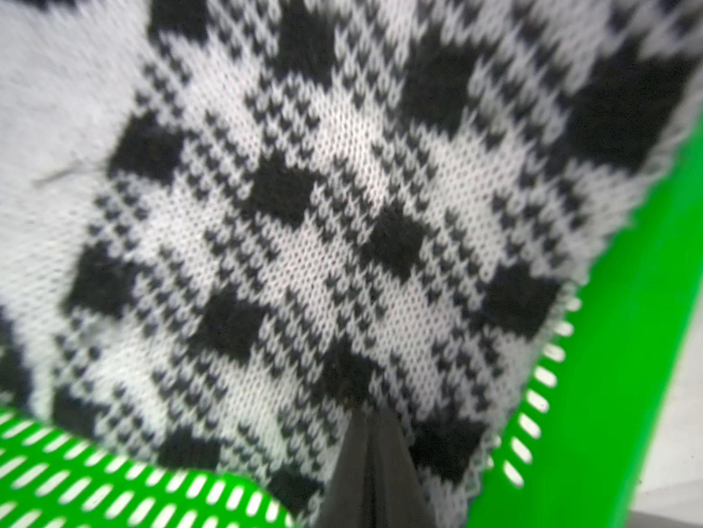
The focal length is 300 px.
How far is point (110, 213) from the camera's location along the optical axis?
91 millimetres

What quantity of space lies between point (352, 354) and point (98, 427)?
81 mm

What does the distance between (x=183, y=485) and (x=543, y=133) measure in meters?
0.145

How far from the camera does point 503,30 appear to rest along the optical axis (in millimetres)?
59

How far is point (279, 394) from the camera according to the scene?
0.308ft

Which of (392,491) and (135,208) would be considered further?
(135,208)

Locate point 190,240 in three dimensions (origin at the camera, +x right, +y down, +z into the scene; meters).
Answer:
(-0.047, -0.007, 0.090)

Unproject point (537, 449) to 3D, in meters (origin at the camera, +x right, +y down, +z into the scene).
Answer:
(0.052, 0.048, 0.081)

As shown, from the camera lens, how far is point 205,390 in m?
0.094

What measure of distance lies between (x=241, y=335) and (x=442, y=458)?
66 millimetres

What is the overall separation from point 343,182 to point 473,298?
0.047 metres

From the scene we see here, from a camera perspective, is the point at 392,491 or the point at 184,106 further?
the point at 184,106

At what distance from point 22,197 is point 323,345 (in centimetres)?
9.5

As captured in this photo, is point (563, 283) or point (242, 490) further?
point (242, 490)

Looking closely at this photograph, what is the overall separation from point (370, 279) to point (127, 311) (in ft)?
0.235

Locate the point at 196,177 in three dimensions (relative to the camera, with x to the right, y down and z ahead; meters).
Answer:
(-0.044, -0.023, 0.089)

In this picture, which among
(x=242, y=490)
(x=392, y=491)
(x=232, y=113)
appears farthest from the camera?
(x=242, y=490)

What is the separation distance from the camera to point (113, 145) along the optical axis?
0.295 ft

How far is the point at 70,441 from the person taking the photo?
0.347 feet

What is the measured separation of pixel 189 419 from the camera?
3.73 inches

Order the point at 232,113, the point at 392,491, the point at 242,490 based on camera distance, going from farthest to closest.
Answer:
1. the point at 242,490
2. the point at 232,113
3. the point at 392,491

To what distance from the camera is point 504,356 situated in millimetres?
78

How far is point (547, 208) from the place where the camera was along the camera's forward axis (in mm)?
66
